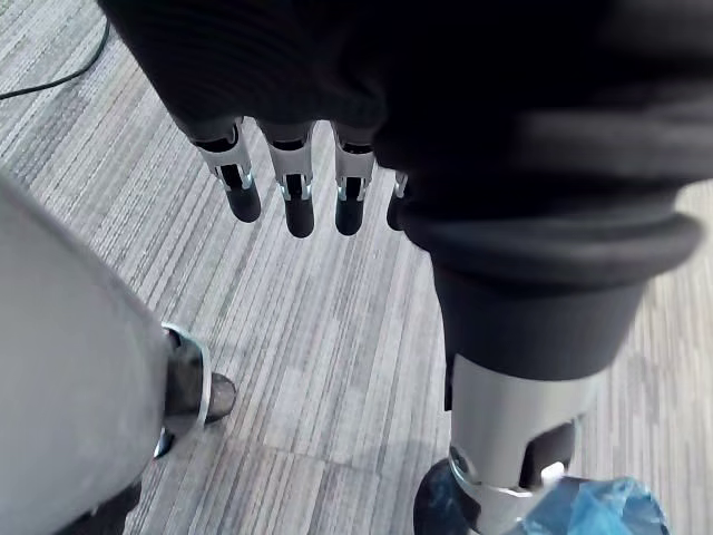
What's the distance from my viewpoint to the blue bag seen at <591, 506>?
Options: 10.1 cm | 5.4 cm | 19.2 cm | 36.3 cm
36.3 cm

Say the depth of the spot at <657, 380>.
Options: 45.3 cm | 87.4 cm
87.4 cm

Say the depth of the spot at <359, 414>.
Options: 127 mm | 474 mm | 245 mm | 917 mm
474 mm

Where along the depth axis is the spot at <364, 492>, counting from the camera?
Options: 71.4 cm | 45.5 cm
45.5 cm

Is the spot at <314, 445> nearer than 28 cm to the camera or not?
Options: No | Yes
No

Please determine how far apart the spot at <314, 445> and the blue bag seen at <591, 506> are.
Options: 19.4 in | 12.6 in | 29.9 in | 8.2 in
12.6 in

